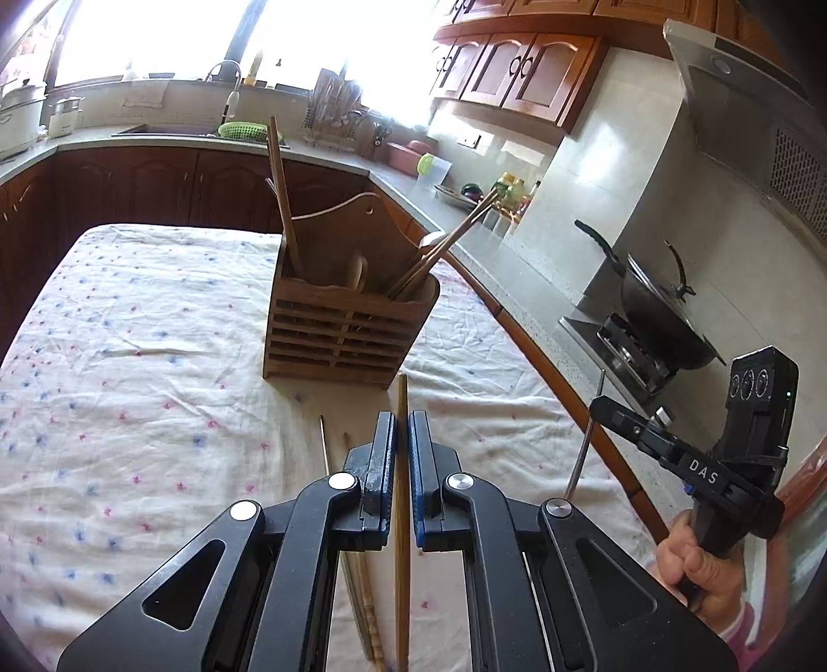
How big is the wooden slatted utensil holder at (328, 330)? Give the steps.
Real size ≈ 19.0 cm
Edge pixels: (346, 382), (363, 193)
Size in pixels = √((363 - 346)² + (382 - 193)²) = 190 px
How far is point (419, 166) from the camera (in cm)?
124.5
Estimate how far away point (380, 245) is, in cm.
30.5
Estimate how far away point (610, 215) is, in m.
0.675
